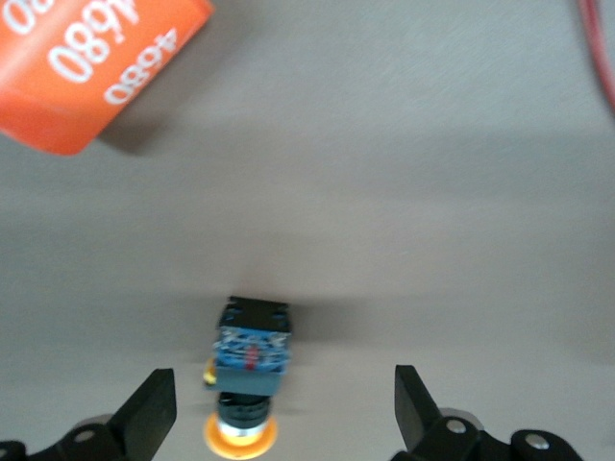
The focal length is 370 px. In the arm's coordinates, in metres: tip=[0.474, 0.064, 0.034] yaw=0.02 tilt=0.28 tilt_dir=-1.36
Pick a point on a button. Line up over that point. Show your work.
Button: pixel (250, 359)
Going straight down, the gripper lands at: (287, 348)
Offset right in the image ≈ -0.018 m
Offset up in the image ≈ -0.005 m
Image right, in the arm's axes = (cos(yaw), sin(yaw)) = (cos(0.02), sin(0.02)) = (1.000, 0.020)
Image up, in the arm's axes = (-sin(yaw), cos(yaw)) = (-0.020, 1.000)
Move = offset right * image right + offset up * image up = -0.018 * (1.000, 0.020) + (-0.005) * (-0.020, 1.000) = (-0.018, -0.005) m
New position = tip + move = (0.474, 0.064) + (-0.018, -0.005) = (0.456, 0.059) m
Length of the move = sqrt((-0.018)^2 + (-0.005)^2) = 0.019 m
Lined up already (within 0.02 m)? 0.019 < 0.02, so yes
